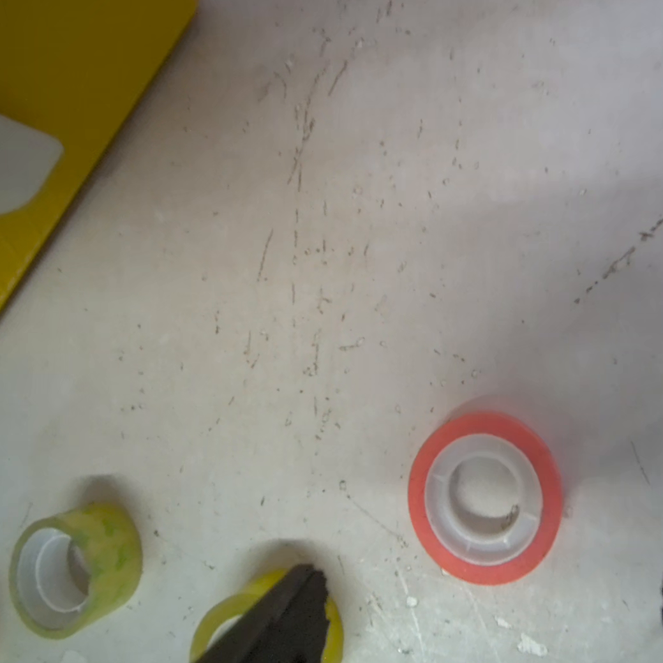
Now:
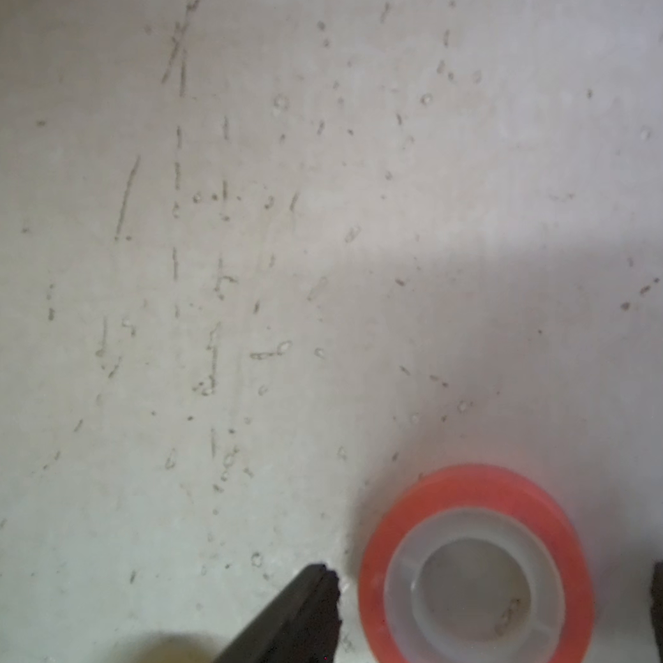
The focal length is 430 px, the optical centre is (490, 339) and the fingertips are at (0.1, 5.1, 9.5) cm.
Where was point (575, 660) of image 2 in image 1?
[551, 536]
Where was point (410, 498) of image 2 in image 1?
[439, 432]
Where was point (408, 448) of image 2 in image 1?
[439, 403]
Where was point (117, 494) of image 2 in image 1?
[254, 445]
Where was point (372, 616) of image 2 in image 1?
[418, 515]
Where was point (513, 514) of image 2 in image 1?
[506, 438]
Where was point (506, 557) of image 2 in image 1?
[504, 469]
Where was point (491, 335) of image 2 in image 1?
[491, 325]
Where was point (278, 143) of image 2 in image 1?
[356, 215]
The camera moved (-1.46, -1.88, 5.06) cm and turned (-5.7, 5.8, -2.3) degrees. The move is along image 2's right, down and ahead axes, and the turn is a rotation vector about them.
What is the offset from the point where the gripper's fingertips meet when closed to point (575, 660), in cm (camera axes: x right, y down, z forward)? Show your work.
In image 1: (551, 536)
Lens distortion: small
Corrected for the turn = (551, 536) rotated by (5.7, -5.8, 2.3) degrees = (499, 486)
Disparity in y = 486 - 660 = -174 px
Pixels from centre = 486 - 339 = 147 px
Depth = (focal length * move down - pixels from centre * move ahead) / disparity = (430 * (-1.88) - 147 * 5.06) / (-174) = (-808.4 - 743.82) / (-174) = -1552.22 / (-174) = 8.9 cm
Right of the camera ≈ 1.8 cm
Down from the camera ≈ 6.2 cm
Offset = (right, down, depth) - fingertips = (1.8, 6.2, 8.9) - (0.1, 5.1, 9.5) = (1.7, 1.1, -0.6) cm
Between the fingers? yes
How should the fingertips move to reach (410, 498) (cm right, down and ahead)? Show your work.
In image 1: (439, 432)
Lens distortion: small
Corrected for the turn = (439, 432) rotated by (5.7, -5.8, 2.3) degrees = (392, 386)
Disparity in y = 386 - 498 = -112 px
Pixels from centre = 386 - 339 = 47 px
Depth = (focal length * move down - pixels from centre * move ahead) / disparity = (430 * (-1.88) - 47 * 5.06) / (-112) = (-808.4 - 237.82) / (-112) = -1046.22 / (-112) = 9.3 cm
Right of the camera ≈ -1.7 cm
Down from the camera ≈ 3.2 cm
Offset = (right, down, depth) - fingertips = (-1.7, 3.2, 9.3) - (0.1, 5.1, 9.5) = (-1.8, -1.9, -0.2) cm
Between the fingers? maybe
